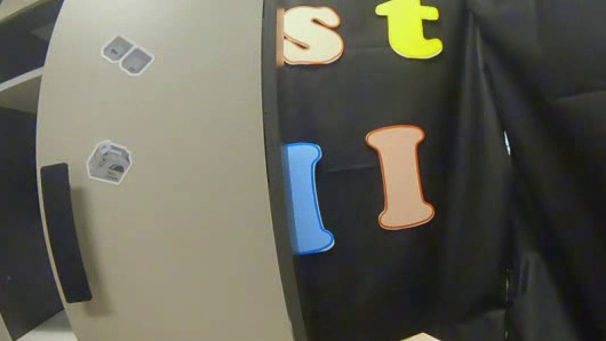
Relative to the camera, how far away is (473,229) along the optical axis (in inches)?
37.05

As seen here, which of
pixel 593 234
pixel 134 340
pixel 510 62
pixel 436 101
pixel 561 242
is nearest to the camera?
pixel 134 340

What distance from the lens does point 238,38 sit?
39.1cm

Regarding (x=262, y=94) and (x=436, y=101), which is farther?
(x=436, y=101)

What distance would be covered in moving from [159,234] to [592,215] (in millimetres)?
816

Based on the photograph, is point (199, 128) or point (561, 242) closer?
point (199, 128)

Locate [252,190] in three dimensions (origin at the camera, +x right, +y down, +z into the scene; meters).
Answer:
(-0.054, 0.023, 0.384)

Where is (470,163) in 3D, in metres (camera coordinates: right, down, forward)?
(0.482, -0.036, 0.978)

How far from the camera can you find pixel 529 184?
2.727 ft

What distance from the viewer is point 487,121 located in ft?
3.170

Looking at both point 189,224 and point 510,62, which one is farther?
point 510,62

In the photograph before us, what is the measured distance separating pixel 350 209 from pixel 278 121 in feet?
1.818

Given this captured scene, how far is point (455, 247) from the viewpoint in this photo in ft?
3.135

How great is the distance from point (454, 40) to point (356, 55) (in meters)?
0.347

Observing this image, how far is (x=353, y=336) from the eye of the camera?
2.840ft

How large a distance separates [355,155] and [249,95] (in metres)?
0.569

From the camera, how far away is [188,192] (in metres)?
0.371

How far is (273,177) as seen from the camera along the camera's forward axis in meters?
0.389

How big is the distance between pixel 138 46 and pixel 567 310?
3.598ft

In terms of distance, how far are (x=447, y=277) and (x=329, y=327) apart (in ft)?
1.279

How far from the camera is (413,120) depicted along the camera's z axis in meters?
0.969

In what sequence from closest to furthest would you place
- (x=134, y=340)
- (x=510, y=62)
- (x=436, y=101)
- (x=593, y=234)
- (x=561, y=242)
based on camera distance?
(x=134, y=340) < (x=593, y=234) < (x=561, y=242) < (x=510, y=62) < (x=436, y=101)

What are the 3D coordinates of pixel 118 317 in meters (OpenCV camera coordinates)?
(-0.224, 0.173, 0.351)
